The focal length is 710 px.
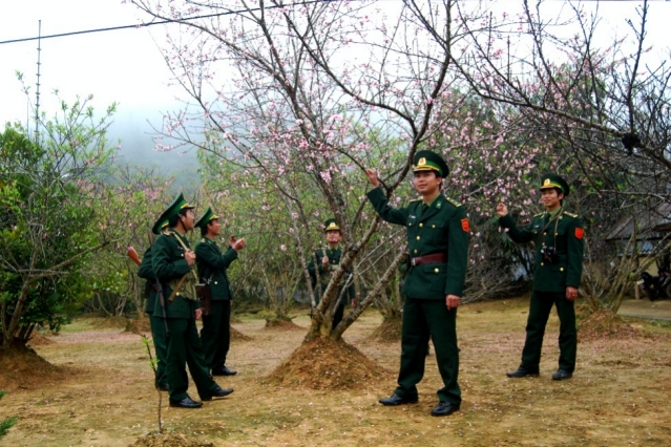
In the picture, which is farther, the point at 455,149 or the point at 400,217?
the point at 455,149

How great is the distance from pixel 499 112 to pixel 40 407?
241 inches

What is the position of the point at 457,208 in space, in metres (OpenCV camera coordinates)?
(0.97, -0.12, 5.67)

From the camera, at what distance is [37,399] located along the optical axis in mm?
6672

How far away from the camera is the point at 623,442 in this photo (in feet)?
14.9

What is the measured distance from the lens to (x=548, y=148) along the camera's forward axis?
11047 mm

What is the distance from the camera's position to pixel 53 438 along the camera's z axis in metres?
5.06

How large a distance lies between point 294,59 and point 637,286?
16215mm

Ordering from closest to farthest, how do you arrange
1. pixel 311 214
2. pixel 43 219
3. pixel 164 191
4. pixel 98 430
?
pixel 98 430 → pixel 43 219 → pixel 311 214 → pixel 164 191

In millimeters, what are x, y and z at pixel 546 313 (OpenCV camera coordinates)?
(2116, 900, 7156)

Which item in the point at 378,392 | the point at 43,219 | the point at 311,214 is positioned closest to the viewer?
the point at 378,392

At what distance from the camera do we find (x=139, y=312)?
16703mm

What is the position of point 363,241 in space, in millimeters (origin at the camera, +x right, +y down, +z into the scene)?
(265, 172, 6676)

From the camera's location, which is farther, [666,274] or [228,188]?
[666,274]

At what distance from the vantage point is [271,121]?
25.9ft

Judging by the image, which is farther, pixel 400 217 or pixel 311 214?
pixel 311 214

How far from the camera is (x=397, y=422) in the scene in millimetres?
5203

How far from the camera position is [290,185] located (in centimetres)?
835

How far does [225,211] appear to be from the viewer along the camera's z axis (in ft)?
49.8

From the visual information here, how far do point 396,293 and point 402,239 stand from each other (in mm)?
3661

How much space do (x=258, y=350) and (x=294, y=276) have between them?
6.14 m

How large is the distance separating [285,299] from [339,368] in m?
10.3

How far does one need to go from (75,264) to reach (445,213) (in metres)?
4.55
